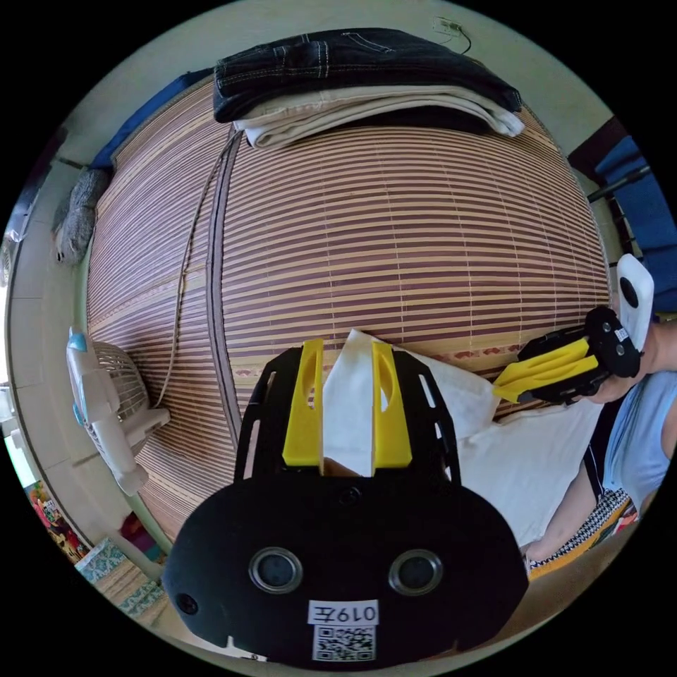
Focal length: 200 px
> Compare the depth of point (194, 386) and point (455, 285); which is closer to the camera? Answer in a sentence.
Point (455, 285) is nearer the lens.
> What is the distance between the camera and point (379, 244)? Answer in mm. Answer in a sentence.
The depth is 284 millimeters.
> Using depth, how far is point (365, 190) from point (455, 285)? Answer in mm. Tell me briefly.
Close to 218 millimeters.
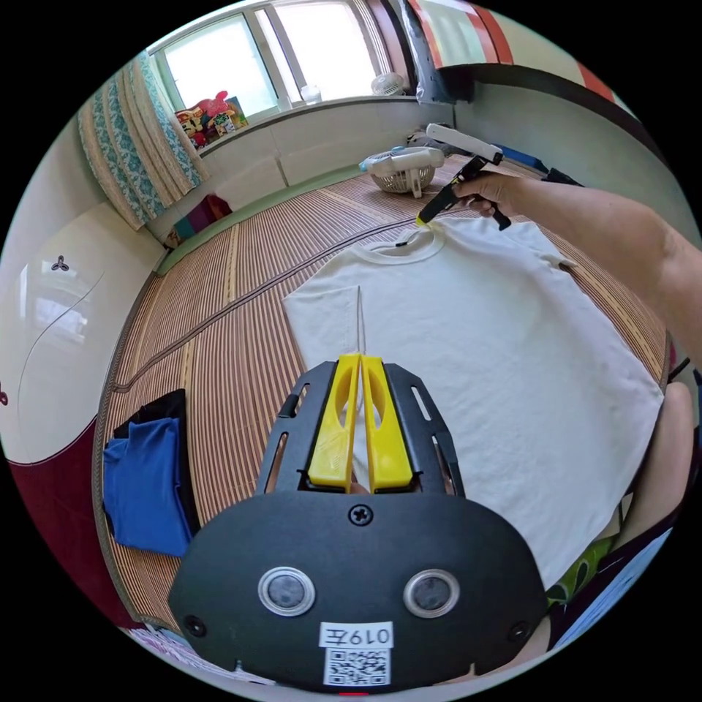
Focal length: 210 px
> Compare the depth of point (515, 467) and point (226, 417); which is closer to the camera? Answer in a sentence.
Point (515, 467) is nearer the lens.
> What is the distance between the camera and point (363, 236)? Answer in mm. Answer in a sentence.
The depth is 624 millimeters.
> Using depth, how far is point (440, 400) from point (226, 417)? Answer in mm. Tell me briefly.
Close to 455 millimeters.
